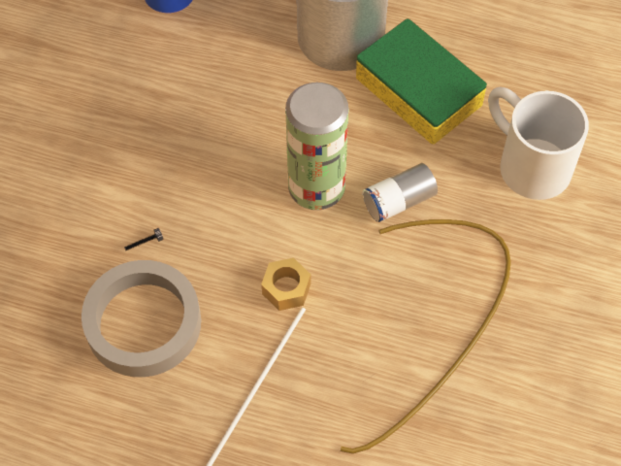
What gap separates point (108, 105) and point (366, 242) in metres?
0.290

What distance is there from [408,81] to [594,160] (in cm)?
19.0

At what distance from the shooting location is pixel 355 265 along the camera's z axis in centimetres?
108.5

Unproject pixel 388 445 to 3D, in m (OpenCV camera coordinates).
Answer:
(0.065, 0.177, 1.004)

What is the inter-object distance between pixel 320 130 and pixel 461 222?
182 mm

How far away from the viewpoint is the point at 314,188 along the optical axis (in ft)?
3.523

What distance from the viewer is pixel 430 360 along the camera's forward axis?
1040 millimetres

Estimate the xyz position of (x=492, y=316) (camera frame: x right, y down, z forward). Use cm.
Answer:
(16.0, 7.4, 105.7)

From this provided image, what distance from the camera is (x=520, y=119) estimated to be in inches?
43.44

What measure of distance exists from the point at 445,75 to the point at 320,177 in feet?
0.583

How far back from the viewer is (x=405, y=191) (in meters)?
1.086

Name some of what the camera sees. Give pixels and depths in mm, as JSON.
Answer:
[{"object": "mug", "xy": [543, 131], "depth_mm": 1131}]

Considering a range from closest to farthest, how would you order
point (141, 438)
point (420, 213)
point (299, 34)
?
point (141, 438) < point (420, 213) < point (299, 34)

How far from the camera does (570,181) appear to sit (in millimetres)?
1120

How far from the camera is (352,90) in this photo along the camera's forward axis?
117.7cm

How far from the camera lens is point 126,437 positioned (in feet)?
3.305

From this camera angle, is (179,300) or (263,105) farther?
(263,105)

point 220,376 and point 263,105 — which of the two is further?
point 263,105
